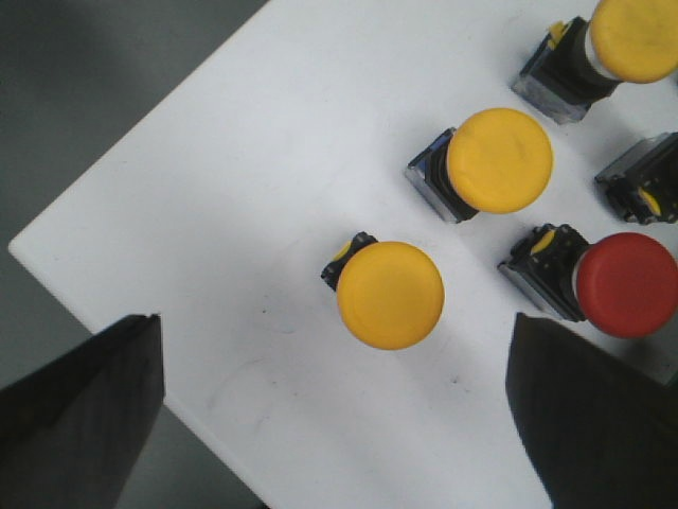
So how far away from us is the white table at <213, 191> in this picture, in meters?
approximately 0.252 meters
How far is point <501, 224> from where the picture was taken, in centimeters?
approximately 26.3 centimeters
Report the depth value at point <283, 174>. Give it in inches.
approximately 10.0 inches
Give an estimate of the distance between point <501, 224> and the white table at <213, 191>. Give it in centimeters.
approximately 14.4 centimeters
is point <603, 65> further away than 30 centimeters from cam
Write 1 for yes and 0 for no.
0
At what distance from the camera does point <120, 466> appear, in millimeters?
approximately 86 millimeters
